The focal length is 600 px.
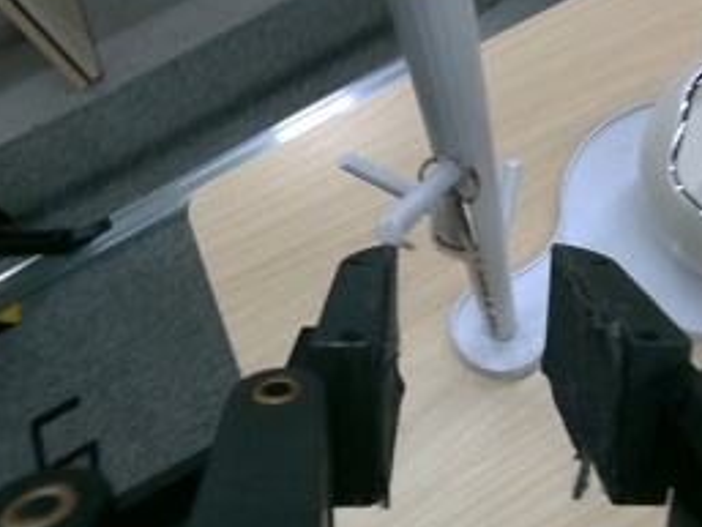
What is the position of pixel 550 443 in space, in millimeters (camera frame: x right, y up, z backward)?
(109, -99, -315)

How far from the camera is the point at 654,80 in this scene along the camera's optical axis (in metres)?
0.394

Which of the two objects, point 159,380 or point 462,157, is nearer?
point 462,157

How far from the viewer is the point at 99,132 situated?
4.973 ft

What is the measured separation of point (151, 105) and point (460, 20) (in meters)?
1.495

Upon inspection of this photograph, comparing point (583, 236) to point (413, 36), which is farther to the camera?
point (583, 236)

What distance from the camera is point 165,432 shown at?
1095mm

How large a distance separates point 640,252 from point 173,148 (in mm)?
1256

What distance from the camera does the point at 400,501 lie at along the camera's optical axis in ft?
1.067

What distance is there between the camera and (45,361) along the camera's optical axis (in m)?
1.239

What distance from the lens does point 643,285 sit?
324 millimetres

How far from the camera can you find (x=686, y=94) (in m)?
0.260

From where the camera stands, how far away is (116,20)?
67.14 inches

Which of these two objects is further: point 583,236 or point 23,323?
point 23,323

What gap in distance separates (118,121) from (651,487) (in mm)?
1603

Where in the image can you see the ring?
(449,184)

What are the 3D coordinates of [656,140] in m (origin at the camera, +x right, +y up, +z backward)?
(0.151, 0.061, -0.275)

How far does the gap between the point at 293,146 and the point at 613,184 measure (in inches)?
9.32

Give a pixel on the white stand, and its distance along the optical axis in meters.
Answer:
[457, 143], 0.175 meters
